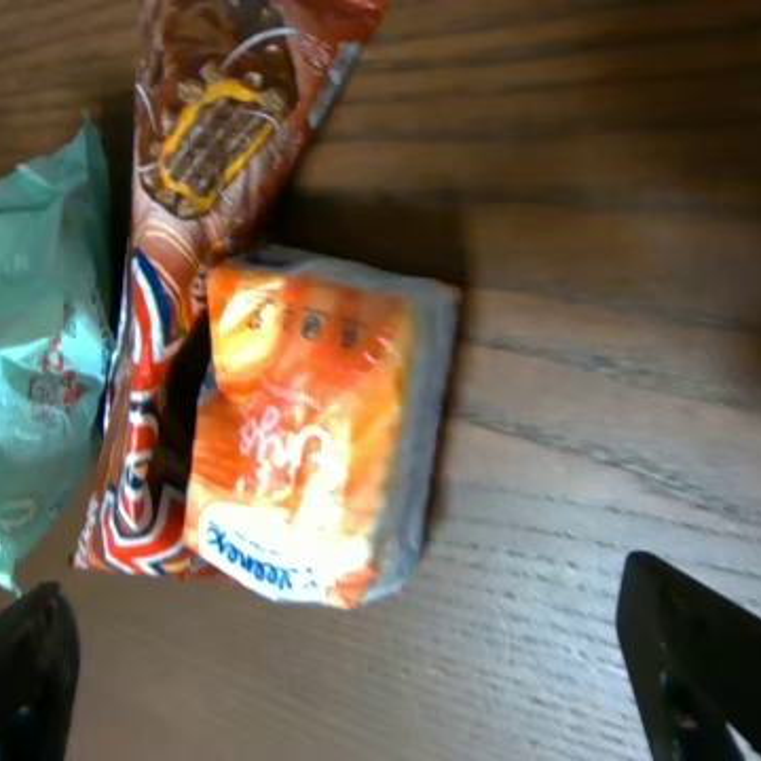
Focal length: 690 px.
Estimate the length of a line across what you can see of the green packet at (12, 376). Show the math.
Actual size ≈ 10.8 cm
Opposite edges: (12, 172), (12, 590)
Apparent size = 590 − 172 = 418 px
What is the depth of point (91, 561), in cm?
18.1
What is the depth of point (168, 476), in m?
0.159
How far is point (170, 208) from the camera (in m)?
0.137
